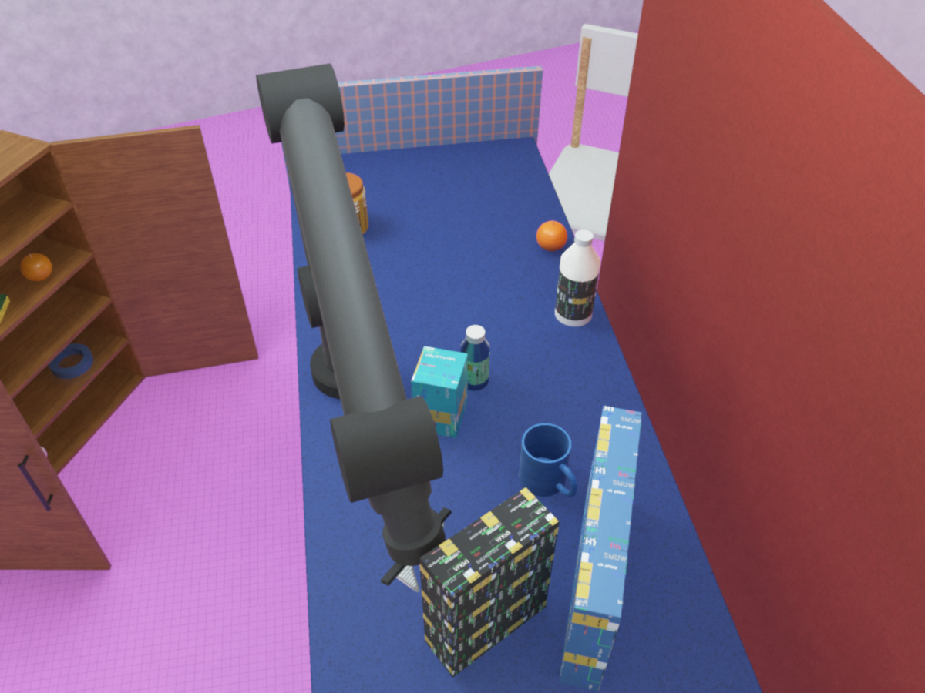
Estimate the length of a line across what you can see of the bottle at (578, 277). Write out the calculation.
Actual span ≈ 6.5 cm
Opposite edges: (559, 275), (596, 280)
Span in pixels = sqrt((596 - 559)^2 + (280 - 275)^2) = 37 px
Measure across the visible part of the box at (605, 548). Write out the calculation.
Actual span ≈ 5.6 cm
Opposite edges: (579, 545), (627, 552)
Span in pixels = sqrt((627 - 579)^2 + (552 - 545)^2) = 49 px
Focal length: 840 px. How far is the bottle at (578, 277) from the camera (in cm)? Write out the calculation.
Depth = focal length * actual span / span in pixels = 840 * 6.5 / 37 = 147.6 cm
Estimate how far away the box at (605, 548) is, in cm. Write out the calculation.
Depth = focal length * actual span / span in pixels = 840 * 5.6 / 49 = 96.0 cm
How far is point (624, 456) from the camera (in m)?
1.063
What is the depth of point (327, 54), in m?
3.652
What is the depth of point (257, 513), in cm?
225.1
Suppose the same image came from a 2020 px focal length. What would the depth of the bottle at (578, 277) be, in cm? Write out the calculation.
Depth = focal length * actual span / span in pixels = 2020 * 6.5 / 37 = 354.9 cm
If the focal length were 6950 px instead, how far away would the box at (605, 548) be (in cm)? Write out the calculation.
Depth = focal length * actual span / span in pixels = 6950 * 5.6 / 49 = 794.3 cm
